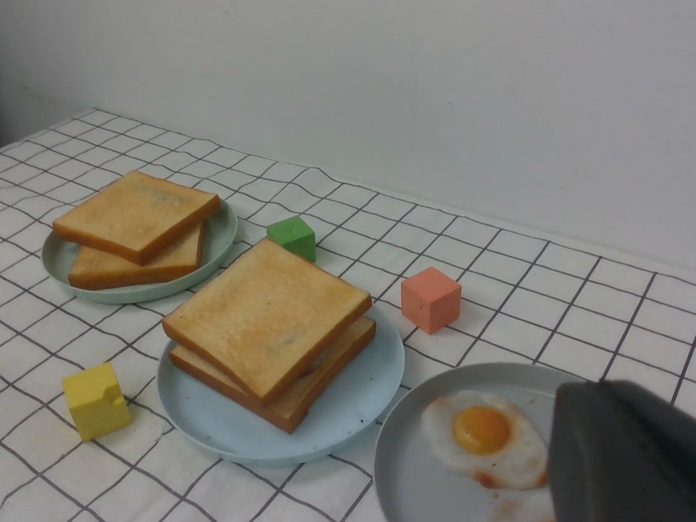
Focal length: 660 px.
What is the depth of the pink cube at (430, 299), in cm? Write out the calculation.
Actual span ~ 5.4 cm
Opposite edges: (403, 314), (460, 284)
Apparent span = sqrt((460 - 403)**2 + (314 - 284)**2) = 64 px
Depth = focal length * actual span / apparent span = 660 * 5.4 / 64 = 55.7 cm
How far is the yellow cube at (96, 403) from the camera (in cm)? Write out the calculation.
Actual span ~ 4.8 cm
Opposite edges: (84, 370), (107, 433)
Apparent span = sqrt((107 - 84)**2 + (433 - 370)**2) = 67 px
Depth = focal length * actual span / apparent span = 660 * 4.8 / 67 = 47.3 cm
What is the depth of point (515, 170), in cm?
63.8
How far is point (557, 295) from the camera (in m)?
0.574
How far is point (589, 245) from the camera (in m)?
0.633
